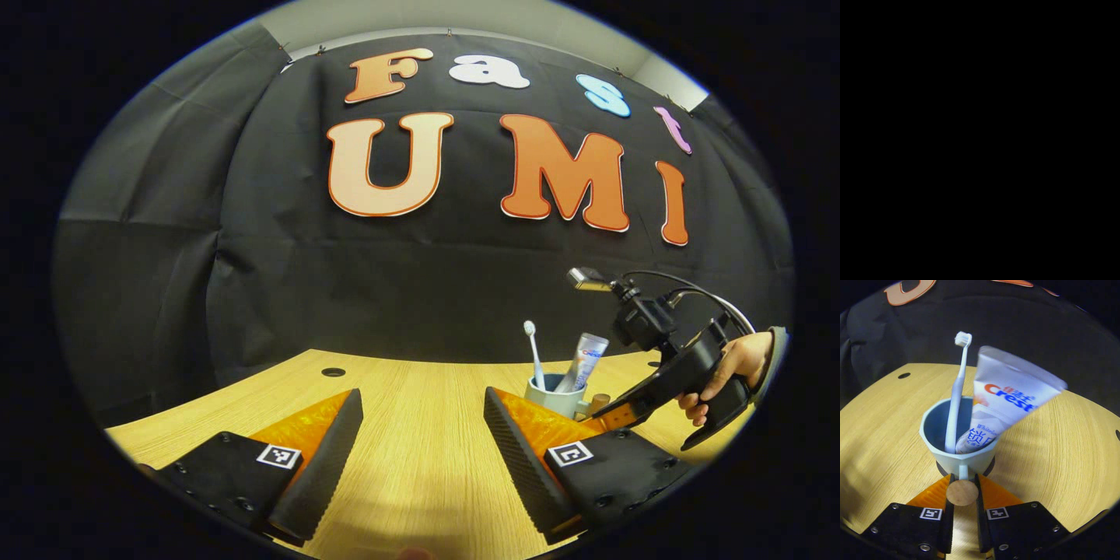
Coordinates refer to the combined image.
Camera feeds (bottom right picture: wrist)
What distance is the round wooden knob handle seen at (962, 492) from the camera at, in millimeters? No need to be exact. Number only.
83
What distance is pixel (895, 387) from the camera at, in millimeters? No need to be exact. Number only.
348
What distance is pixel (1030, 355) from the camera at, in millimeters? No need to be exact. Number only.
311
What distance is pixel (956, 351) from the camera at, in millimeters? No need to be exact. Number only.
421
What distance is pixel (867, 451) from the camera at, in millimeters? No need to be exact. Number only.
192
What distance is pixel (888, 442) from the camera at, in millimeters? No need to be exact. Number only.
214
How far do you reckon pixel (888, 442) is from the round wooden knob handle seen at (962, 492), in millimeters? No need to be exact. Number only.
220
